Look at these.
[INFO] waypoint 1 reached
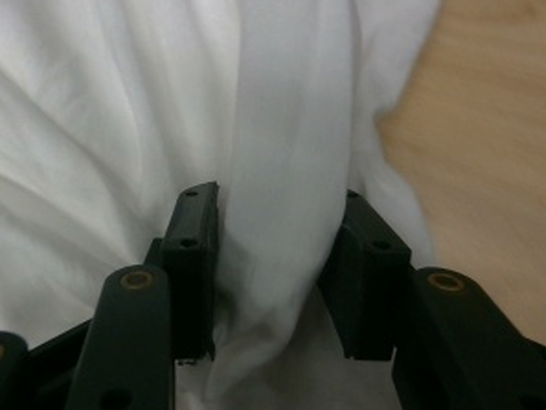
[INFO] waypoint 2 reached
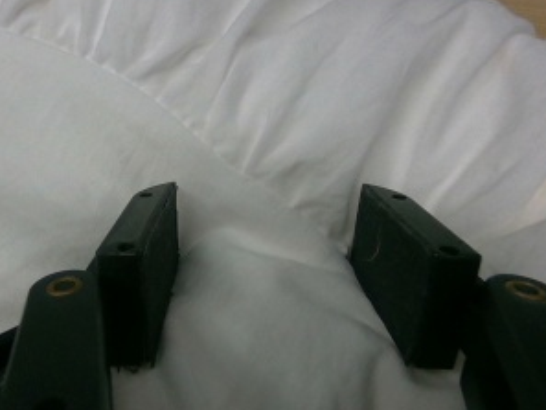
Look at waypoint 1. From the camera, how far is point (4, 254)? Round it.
0.14 metres or so.

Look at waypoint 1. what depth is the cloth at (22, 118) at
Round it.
Maybe 0.16 metres.

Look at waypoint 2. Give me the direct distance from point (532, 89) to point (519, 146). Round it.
I get 0.03 metres.

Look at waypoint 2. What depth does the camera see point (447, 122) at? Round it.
It's 0.16 metres away.

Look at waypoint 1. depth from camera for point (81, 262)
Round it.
I'd say 0.14 metres.

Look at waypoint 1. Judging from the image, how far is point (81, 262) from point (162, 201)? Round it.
roughly 0.04 metres

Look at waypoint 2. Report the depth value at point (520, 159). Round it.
That's 0.15 metres.

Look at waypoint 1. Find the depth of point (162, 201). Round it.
0.15 metres from the camera.

